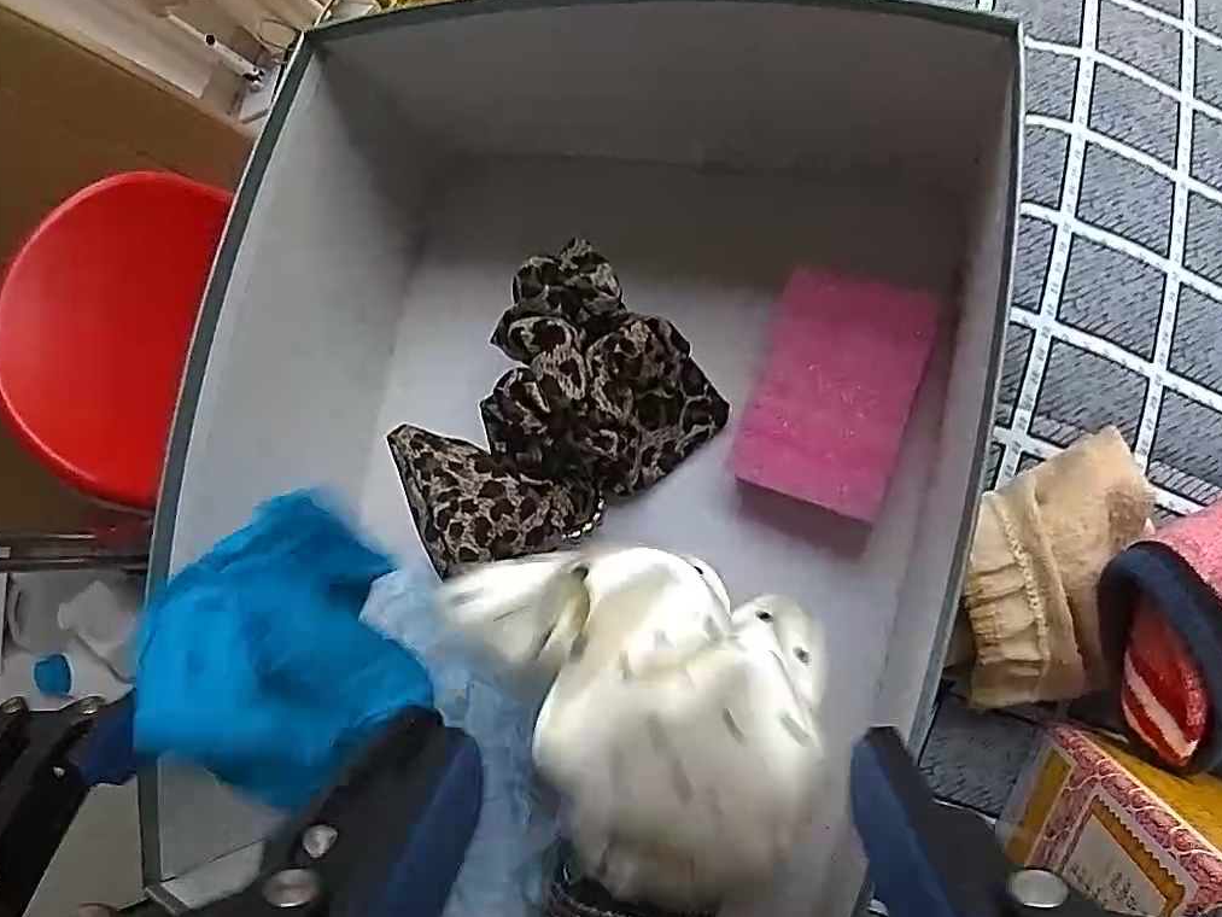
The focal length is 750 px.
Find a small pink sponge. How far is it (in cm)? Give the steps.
Pixel: (822, 428)
Edges: (764, 365), (908, 411)
Apparent span = √((908 − 764)² + (411 − 365)²) = 151 px
True span ≈ 4.5 cm
Distance = focal length × true span ÷ apparent span = 750 × 4.5 ÷ 151 = 22.4 cm
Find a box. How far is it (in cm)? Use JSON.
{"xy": [1136, 837], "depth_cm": 11.8}
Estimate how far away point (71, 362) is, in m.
0.46
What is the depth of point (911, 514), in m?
0.22
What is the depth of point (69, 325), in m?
0.45
